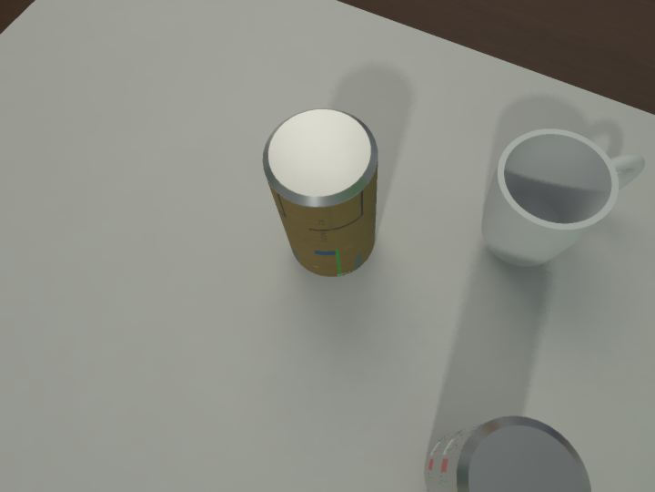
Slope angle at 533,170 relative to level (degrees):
85 deg
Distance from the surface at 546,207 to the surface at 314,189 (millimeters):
207 mm
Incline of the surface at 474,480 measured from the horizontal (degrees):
0 deg
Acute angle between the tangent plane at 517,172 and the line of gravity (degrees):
5 deg
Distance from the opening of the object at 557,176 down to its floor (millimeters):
72 mm
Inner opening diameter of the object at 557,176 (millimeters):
65 mm
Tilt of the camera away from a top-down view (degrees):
23 deg
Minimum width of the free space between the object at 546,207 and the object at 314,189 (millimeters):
76 mm
